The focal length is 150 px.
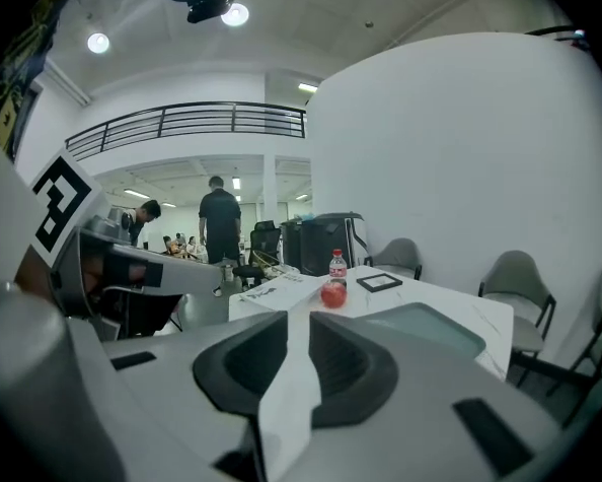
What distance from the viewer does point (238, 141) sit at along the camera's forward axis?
2397mm

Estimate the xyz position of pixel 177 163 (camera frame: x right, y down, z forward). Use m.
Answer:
(-2.470, -1.554, 2.375)

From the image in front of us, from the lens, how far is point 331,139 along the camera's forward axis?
2136mm

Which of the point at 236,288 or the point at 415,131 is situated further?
the point at 236,288

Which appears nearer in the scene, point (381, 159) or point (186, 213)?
point (381, 159)

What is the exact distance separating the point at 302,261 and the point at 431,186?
146.3 cm

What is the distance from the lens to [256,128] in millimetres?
2649

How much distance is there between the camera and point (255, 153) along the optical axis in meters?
2.536

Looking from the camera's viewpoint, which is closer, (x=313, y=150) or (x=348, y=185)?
(x=348, y=185)

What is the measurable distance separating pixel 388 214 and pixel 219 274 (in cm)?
165.3

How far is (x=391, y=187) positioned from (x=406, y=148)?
0.395m

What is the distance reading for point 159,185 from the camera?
3.299 metres

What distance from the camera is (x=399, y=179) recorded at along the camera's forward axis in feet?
4.129

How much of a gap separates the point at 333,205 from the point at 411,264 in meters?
1.460

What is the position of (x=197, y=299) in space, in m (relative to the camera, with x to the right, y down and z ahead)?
(-1.600, 0.917, 2.011)

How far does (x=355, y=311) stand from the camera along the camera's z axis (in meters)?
0.416

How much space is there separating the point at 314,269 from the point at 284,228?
3.383 ft

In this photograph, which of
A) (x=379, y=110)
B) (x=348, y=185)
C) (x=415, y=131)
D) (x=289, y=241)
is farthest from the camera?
(x=289, y=241)

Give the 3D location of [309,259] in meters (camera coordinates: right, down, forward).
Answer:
(0.092, 0.194, 1.616)

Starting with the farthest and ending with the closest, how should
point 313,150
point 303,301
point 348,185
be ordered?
point 313,150 → point 348,185 → point 303,301

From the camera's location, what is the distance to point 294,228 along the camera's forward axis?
2.168m

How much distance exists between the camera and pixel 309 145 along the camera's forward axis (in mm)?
2872

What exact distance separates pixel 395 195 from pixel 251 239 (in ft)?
6.498
